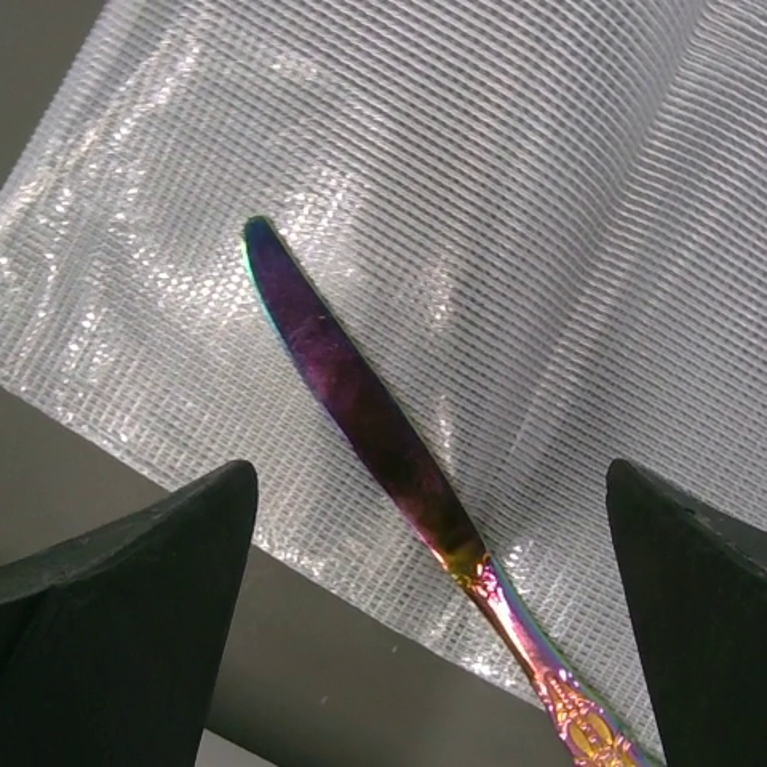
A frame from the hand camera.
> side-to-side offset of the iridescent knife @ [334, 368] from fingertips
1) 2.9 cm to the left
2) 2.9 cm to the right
1)
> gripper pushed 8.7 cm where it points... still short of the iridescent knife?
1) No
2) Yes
1)
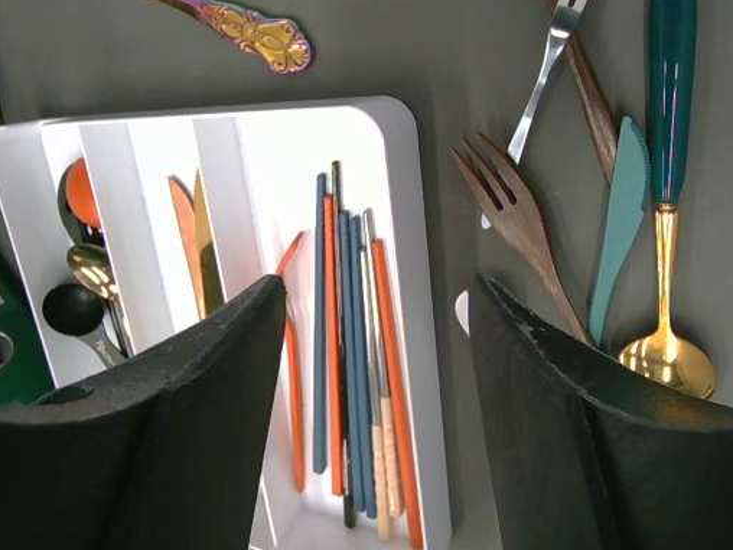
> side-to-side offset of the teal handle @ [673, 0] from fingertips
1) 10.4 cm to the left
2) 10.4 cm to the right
2)
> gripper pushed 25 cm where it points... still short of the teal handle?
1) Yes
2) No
2)
